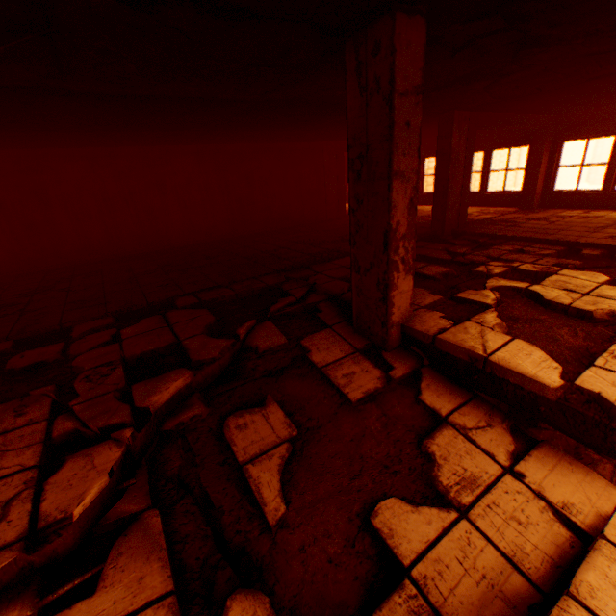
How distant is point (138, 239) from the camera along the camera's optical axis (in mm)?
8562

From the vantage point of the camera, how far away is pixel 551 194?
391 inches

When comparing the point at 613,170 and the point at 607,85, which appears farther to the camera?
the point at 613,170

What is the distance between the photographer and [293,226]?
11.0 meters

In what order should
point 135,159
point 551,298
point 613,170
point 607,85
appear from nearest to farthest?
point 551,298
point 607,85
point 135,159
point 613,170

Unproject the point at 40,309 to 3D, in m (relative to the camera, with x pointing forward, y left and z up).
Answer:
(4.86, 4.21, -0.02)

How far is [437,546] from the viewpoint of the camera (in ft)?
6.24

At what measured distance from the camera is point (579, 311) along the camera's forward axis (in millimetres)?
3436

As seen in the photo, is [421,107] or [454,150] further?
[454,150]

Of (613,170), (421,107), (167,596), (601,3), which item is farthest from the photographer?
(613,170)

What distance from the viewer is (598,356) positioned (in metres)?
2.60

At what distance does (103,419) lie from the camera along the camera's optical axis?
7.93ft

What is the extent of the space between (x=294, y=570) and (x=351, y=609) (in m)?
0.37

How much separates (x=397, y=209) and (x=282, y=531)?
2.77m

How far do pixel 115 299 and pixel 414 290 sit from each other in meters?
4.67

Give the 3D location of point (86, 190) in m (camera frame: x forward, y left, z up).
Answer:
(7.65, 5.51, 2.93)

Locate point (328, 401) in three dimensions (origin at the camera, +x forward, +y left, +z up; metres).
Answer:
(2.95, -0.20, -0.90)

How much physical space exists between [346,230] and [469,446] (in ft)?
25.1

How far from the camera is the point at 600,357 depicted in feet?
8.49

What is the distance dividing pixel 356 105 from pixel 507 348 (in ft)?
8.67

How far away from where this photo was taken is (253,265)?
20.8 ft

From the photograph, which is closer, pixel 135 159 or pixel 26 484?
pixel 26 484

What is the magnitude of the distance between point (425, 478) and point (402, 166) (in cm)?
263
